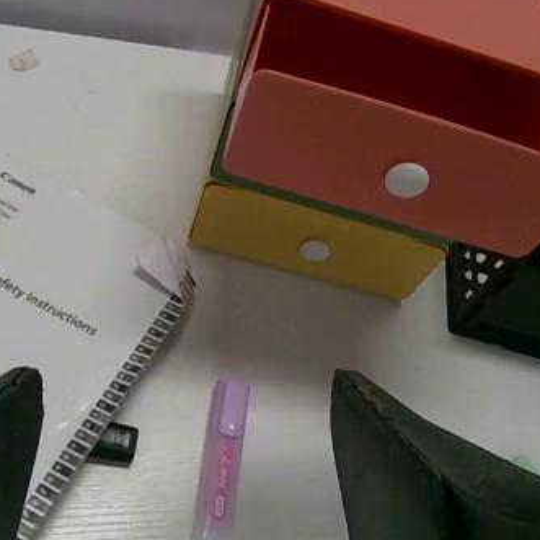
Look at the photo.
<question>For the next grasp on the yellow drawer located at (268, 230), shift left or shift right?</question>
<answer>Right.</answer>
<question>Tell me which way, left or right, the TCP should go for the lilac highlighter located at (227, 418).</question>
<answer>Right.</answer>
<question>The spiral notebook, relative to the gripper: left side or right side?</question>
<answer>Left.</answer>
